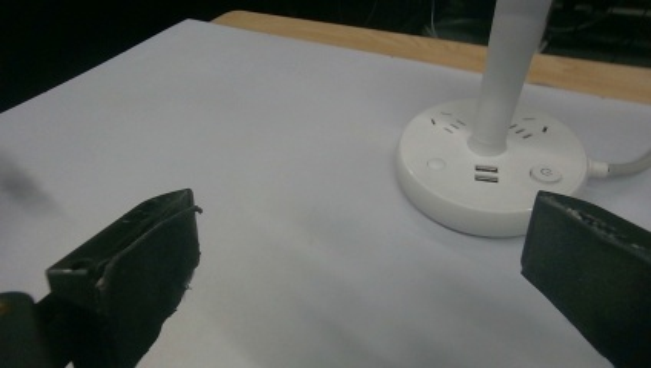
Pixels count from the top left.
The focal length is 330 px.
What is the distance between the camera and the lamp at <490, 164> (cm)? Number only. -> 21.1
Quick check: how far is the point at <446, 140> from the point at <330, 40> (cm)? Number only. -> 31.3
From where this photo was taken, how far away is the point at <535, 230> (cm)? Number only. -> 8.2
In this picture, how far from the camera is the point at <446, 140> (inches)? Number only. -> 9.2
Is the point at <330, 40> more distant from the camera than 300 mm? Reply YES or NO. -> YES
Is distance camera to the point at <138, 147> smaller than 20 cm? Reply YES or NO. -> NO
